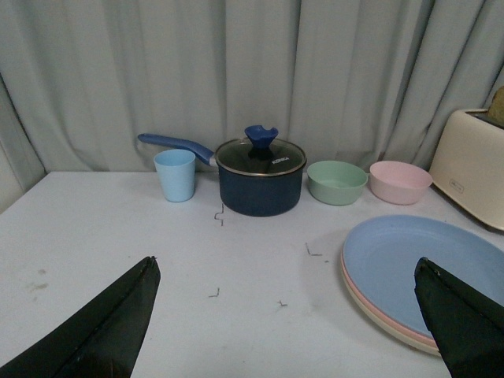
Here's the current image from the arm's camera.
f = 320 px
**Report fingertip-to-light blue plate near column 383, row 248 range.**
42.8 cm

